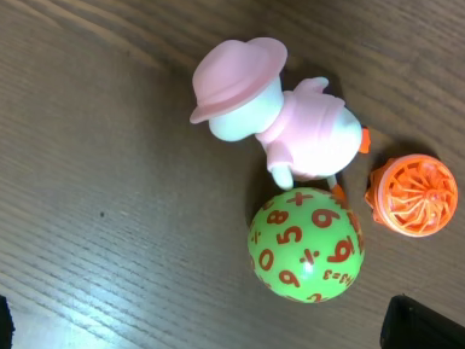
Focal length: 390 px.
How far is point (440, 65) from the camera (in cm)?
27.0
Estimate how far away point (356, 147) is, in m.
0.226
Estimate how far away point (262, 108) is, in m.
0.216
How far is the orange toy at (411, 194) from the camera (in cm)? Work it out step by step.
True size ≈ 5.1 cm
Opposite edges: (411, 155), (411, 236)
Apparent size = 236 − 155 = 81 px
Depth = focal length × true size / apparent size = 390 × 5.1 / 81 = 24.6 cm
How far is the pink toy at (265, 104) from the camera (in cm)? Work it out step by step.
True size ≈ 10.1 cm
Opposite edges: (204, 59), (346, 163)
Apparent size = √((346 − 204)² + (163 − 59)²) = 176 px
Depth = focal length × true size / apparent size = 390 × 10.1 / 176 = 22.4 cm
